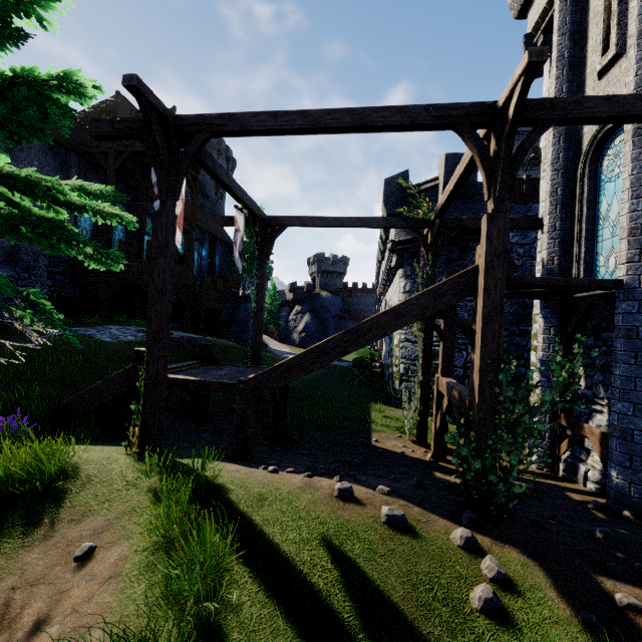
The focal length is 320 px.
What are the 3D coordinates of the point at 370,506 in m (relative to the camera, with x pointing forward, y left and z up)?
(4.70, -0.73, -2.71)

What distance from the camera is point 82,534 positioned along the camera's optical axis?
13.3ft

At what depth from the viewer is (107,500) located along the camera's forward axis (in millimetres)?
4559

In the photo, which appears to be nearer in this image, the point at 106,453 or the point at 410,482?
the point at 106,453

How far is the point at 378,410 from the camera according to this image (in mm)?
15359

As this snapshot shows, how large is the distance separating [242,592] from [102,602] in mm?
1402

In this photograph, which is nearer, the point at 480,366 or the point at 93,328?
the point at 480,366

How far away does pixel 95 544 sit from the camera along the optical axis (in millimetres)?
3850

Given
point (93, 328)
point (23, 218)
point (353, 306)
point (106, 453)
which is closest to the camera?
point (23, 218)

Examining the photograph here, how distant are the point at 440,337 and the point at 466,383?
5918 mm

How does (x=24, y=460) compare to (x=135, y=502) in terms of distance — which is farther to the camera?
(x=24, y=460)

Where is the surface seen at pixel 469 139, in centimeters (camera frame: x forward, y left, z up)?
(548, -254, 309)

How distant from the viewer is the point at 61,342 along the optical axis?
41.0ft

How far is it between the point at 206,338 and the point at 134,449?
13.3 metres

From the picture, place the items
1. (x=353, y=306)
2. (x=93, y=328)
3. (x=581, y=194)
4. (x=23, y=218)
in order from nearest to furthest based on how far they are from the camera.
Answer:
(x=23, y=218) < (x=581, y=194) < (x=93, y=328) < (x=353, y=306)

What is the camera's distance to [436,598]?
340cm

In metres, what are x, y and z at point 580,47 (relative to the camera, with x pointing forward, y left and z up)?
(9.05, -7.31, 7.70)

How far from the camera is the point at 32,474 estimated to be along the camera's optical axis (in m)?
4.79

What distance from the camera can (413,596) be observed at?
335cm

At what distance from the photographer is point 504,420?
5297 mm

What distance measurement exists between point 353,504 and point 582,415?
705cm

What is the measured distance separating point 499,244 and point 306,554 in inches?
208

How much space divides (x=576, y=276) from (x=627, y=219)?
2.50m
